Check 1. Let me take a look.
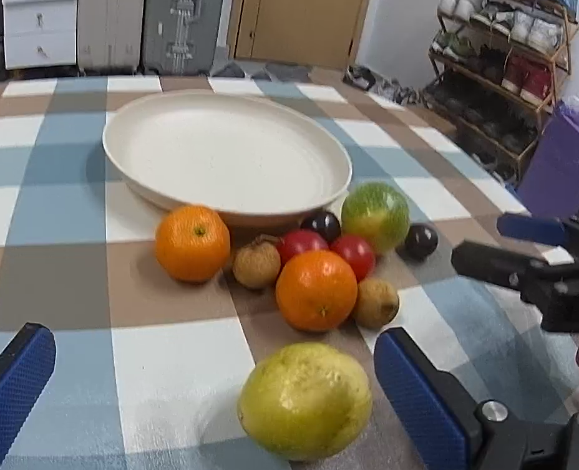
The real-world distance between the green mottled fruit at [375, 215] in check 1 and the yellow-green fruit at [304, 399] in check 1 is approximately 13.6 cm.
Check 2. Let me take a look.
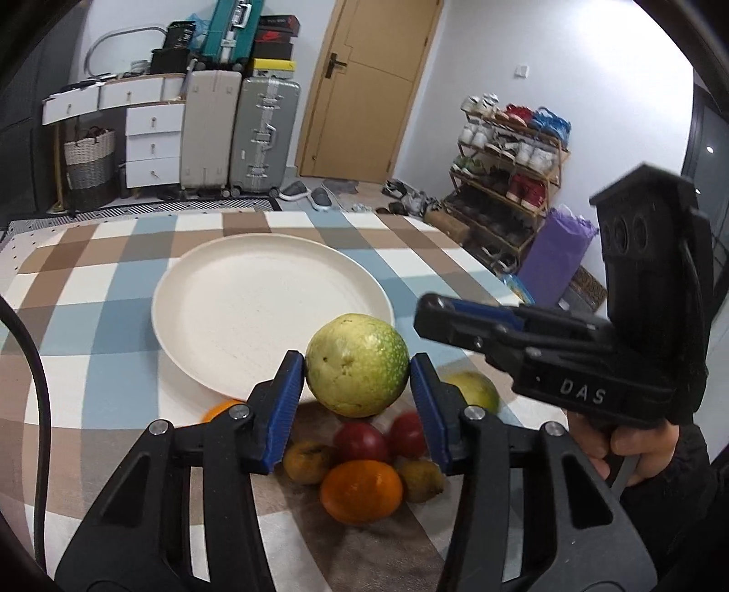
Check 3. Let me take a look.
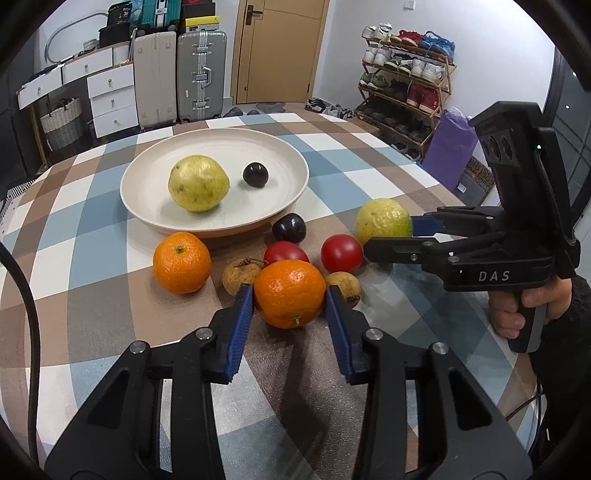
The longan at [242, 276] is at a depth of 13.5 cm.
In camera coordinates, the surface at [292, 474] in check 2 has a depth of 12.0 cm.
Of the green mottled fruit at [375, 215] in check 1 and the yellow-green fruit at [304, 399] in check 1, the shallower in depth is the yellow-green fruit.
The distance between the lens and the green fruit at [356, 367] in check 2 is 10.8 cm.
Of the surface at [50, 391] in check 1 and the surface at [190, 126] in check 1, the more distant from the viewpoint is the surface at [190, 126] in check 1.
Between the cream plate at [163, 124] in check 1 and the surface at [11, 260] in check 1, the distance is 19.5 cm.
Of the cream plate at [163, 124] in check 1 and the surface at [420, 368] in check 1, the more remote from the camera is the cream plate at [163, 124] in check 1.
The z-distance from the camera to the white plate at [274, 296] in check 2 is 24.9 cm.
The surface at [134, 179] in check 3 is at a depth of 19.7 cm.
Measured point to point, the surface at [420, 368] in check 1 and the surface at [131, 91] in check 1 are 41.6 cm apart.
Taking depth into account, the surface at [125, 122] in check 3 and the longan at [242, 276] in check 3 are 170.6 cm apart.
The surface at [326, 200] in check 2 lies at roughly 163.0 cm from the camera.
